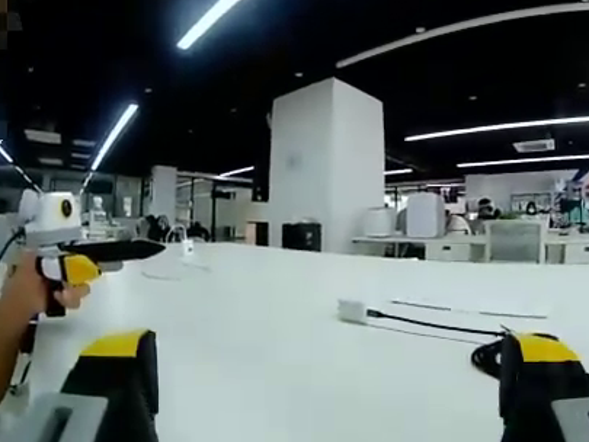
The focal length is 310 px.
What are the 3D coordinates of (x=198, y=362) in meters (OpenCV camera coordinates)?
(-0.108, 0.156, 0.303)

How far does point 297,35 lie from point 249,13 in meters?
0.565

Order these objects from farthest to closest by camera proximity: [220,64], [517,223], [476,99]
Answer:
1. [476,99]
2. [220,64]
3. [517,223]

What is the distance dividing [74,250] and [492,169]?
6.285 m

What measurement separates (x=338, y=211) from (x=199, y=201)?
142.07 inches

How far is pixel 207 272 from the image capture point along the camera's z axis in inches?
35.56

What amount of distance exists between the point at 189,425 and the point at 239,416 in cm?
4.1

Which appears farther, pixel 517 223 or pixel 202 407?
pixel 517 223

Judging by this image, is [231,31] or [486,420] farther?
[231,31]

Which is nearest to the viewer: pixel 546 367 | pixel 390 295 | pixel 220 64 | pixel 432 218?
pixel 546 367

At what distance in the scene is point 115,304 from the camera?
0.478 m

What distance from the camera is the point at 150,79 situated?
11.026 ft

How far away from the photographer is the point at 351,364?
307 millimetres

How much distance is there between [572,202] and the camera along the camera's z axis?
150.05 inches

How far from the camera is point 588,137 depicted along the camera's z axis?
3.707 metres

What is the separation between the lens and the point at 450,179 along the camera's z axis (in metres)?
5.029

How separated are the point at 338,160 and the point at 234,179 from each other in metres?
2.875

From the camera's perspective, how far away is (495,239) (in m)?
1.809

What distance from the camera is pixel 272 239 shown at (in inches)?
152.40

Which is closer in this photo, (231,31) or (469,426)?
(469,426)

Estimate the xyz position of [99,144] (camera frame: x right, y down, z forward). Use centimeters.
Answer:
(-403.0, -147.1, 523.4)

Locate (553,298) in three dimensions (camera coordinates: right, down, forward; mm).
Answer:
(482, 159, 415)

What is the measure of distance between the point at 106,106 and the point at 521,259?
5449mm
